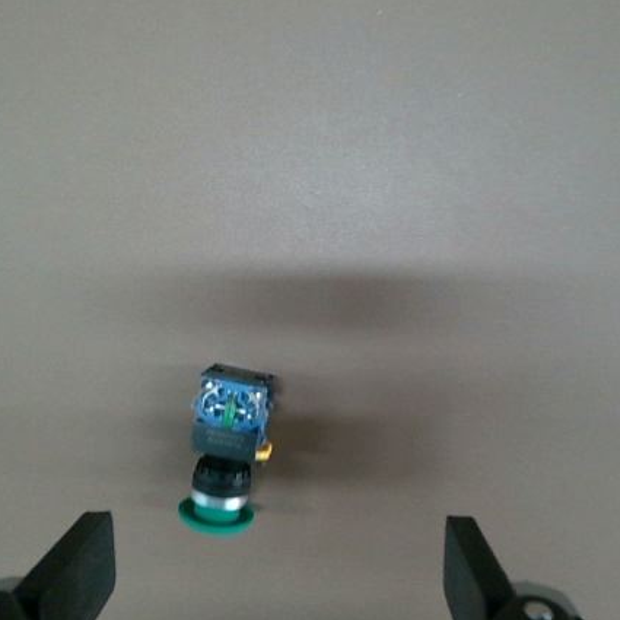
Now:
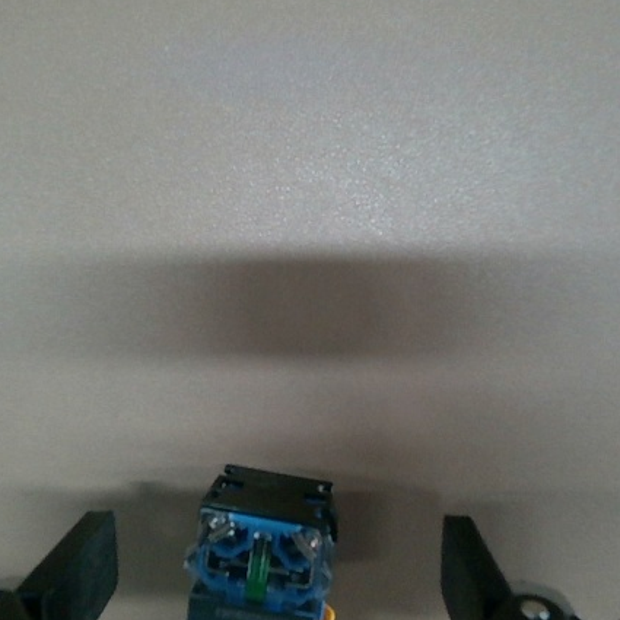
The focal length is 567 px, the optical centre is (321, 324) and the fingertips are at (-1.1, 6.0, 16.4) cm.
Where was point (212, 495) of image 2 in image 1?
[206, 372]
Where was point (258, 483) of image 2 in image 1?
[232, 371]
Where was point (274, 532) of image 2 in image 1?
[238, 390]
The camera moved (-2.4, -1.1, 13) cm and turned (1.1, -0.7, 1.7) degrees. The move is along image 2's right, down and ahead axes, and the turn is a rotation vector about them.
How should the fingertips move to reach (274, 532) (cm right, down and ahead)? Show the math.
Match in image 1: (238, 390)
Lens distortion: small
With the camera's turn undone = (238, 390) rotated by (-1.1, 0.7, -1.7) degrees = (247, 403)
Disparity in y = 403 - 532 = -129 px
Pixels from centre = 403 - 324 = 79 px
Depth = (focal length * move down - pixels from centre * move ahead) / disparity = (567 * (-1.1) - 79 * 13) / (-129) = (-623.7 - 1027) / (-129) = -1650.7 / (-129) = 12.8 cm
Right of the camera = (x - centre x) * depth / focal length = (274 - 321) * 12.8 / 567 = -1.1 cm
Down from the camera = (y - centre y) * depth / focal length = (532 - 324) * 12.8 / 567 = 4.7 cm
Offset = (right, down, depth) - fingertips = (-1.1, 4.7, 12.8) - (-1.1, 6.0, 16.4) = (0.0, -1.3, -3.6) cm
Would closing now pinch that exact spot? maybe
